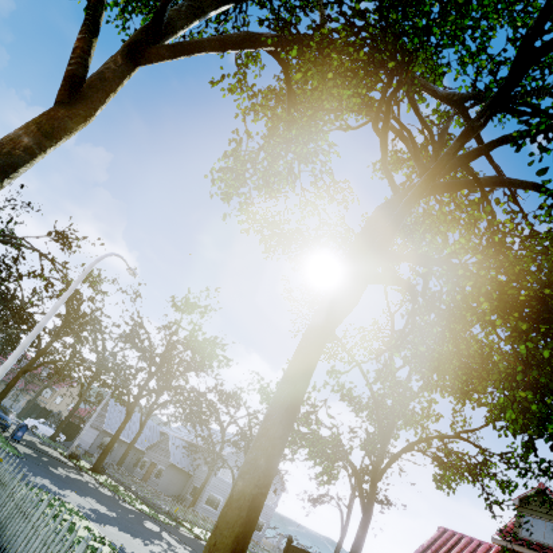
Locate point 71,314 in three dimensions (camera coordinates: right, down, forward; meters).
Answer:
(-13.60, 2.62, 29.71)

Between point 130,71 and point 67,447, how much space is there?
4744 cm

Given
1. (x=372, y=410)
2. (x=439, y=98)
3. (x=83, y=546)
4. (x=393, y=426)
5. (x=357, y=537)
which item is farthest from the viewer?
(x=372, y=410)

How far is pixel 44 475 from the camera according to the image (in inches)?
789

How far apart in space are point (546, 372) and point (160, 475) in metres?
44.9

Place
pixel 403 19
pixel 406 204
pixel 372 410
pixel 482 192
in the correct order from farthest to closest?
pixel 372 410 → pixel 482 192 → pixel 403 19 → pixel 406 204

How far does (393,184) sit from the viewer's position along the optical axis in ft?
41.0

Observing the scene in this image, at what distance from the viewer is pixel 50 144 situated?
39.5 ft

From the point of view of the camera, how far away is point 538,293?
8.66 m

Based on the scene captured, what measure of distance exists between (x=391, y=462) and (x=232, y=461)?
26438mm

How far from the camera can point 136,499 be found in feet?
97.6

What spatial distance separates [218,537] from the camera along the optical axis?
779 centimetres

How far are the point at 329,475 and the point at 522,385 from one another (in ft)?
36.8

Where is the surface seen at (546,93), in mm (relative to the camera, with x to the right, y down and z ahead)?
(3812, -2563, 5863)

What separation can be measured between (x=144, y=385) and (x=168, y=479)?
13.8 m

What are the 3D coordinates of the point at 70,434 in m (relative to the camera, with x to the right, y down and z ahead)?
(-25.39, 19.72, 54.69)

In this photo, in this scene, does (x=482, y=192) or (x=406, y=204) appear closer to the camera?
(x=406, y=204)

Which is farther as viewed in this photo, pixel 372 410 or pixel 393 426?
pixel 372 410

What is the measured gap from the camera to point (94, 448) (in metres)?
48.9

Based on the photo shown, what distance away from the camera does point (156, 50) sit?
13.7 meters

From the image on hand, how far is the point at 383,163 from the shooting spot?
12.7m

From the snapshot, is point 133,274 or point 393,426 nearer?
point 133,274

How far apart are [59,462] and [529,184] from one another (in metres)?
32.0
